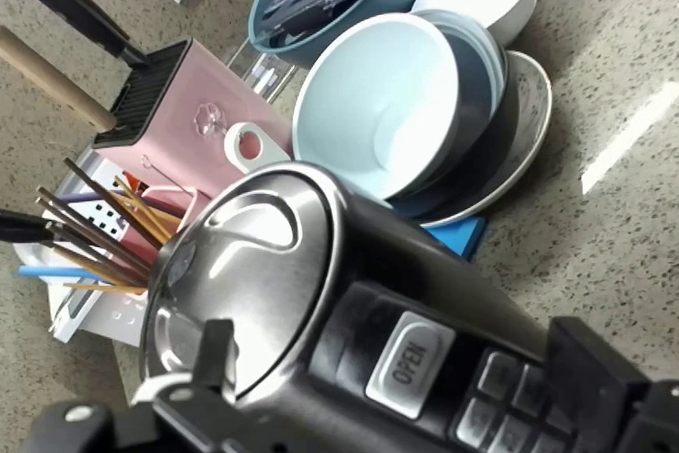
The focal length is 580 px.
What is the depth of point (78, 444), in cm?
9.8
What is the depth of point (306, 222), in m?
0.205
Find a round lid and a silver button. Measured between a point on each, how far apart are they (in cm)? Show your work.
Round lid: pixel (244, 268), depth ~ 21.8 cm
Silver button: pixel (419, 343), depth ~ 17.1 cm
Difference in the image plane ~ 6.0 cm
Depth difference = 21.8 - 17.1 = 4.7 cm
Distance = sqrt(difference in the image plane**2 + depth difference**2) = sqrt(6.0**2 + 4.7**2) = 7.6 cm
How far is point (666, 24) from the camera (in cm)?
42.8
